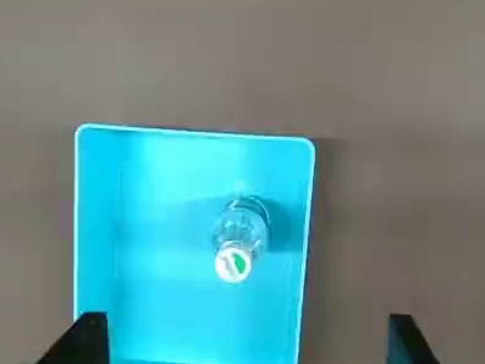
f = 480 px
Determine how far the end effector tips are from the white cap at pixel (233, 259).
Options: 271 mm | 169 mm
271 mm
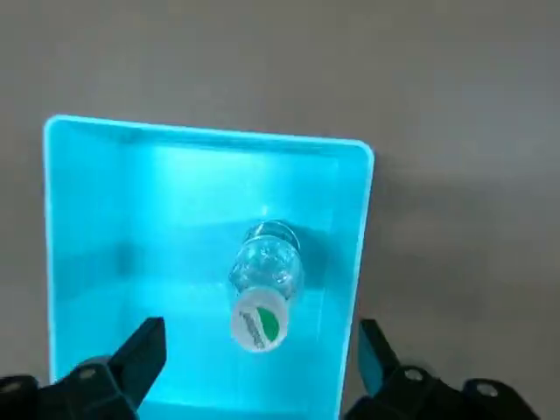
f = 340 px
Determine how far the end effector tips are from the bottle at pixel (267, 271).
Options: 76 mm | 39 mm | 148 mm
76 mm
